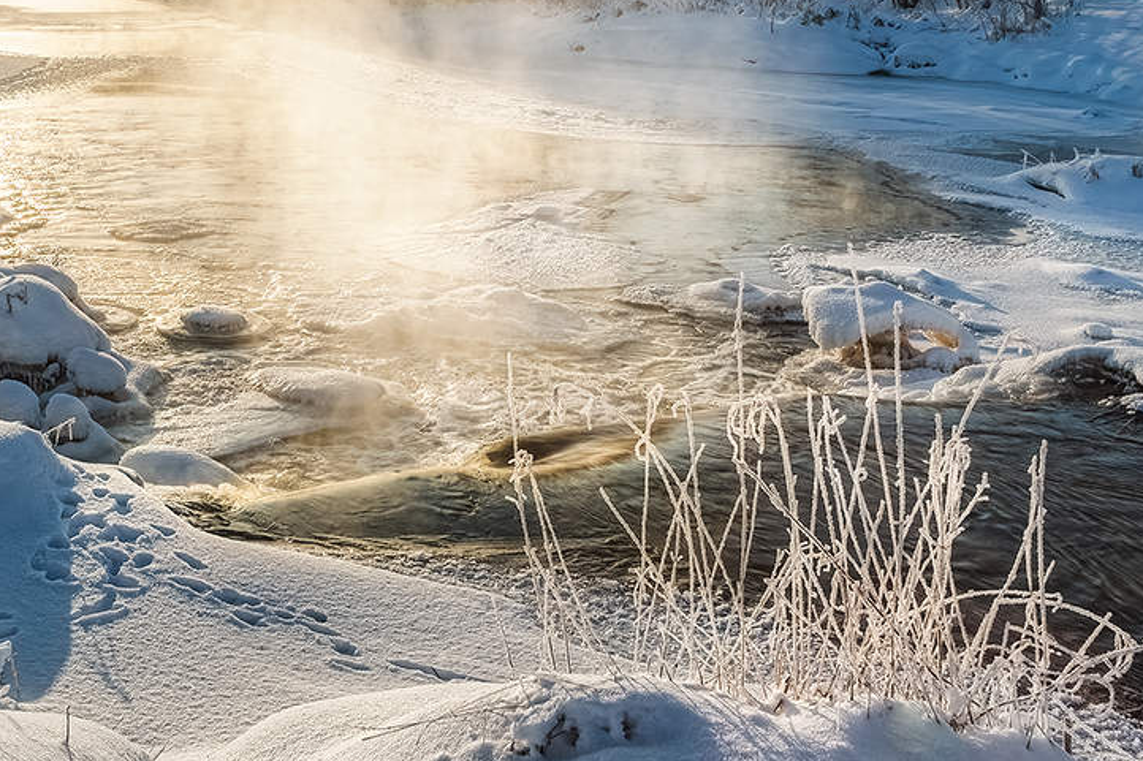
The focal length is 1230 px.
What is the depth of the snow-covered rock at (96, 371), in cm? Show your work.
Edges: (66, 371), (128, 371)
Actual size ≈ 32.3 cm
Size in the image = 128 - 66 = 62 px
Distance = focal length * actual size / size in the image = 1230 * 32.3 / 62 = 640.8 cm
